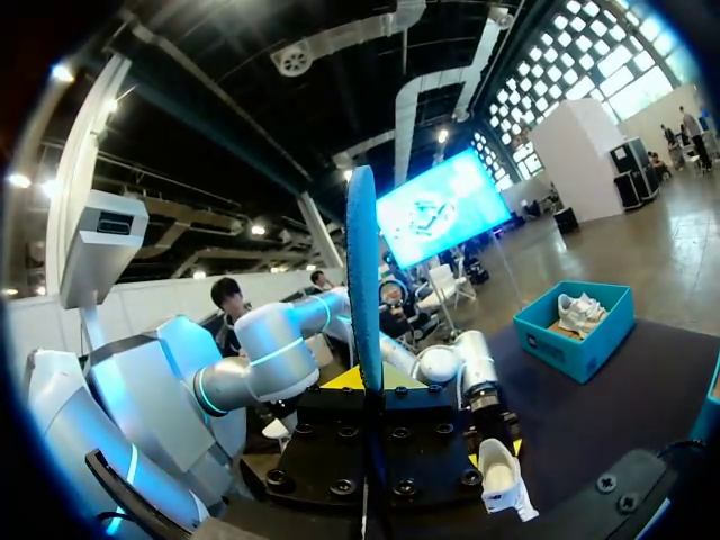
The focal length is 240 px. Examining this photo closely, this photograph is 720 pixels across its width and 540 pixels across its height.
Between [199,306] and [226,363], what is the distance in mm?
3677

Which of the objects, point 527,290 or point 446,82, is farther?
point 446,82

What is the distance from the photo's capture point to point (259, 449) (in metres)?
2.03

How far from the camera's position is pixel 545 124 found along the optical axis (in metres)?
3.60

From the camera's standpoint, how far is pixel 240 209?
16.838 feet

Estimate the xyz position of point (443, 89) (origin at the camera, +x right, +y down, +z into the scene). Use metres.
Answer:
(1.698, -4.680, 4.377)

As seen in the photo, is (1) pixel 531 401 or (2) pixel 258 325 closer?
(2) pixel 258 325

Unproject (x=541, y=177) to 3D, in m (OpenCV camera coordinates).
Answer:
(4.635, -2.782, 5.006)

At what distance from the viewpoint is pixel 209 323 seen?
230.0 centimetres

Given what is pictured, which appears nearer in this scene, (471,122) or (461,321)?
(461,321)

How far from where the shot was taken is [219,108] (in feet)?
9.18

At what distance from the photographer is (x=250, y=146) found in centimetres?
391.0

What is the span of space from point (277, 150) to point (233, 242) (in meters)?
2.70

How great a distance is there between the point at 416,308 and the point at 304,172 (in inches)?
179.90

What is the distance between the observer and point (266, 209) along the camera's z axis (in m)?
5.68

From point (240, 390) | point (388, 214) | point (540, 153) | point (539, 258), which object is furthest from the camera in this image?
point (540, 153)

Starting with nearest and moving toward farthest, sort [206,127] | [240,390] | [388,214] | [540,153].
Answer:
[240,390], [388,214], [206,127], [540,153]

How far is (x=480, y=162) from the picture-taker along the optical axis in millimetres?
1534

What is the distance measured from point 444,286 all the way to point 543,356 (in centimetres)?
242.1

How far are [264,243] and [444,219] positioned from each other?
597.8 centimetres

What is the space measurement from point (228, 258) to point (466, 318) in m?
5.94

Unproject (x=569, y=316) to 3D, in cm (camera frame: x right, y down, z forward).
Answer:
(67.4, 13.9, 61.2)

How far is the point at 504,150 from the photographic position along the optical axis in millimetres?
5833
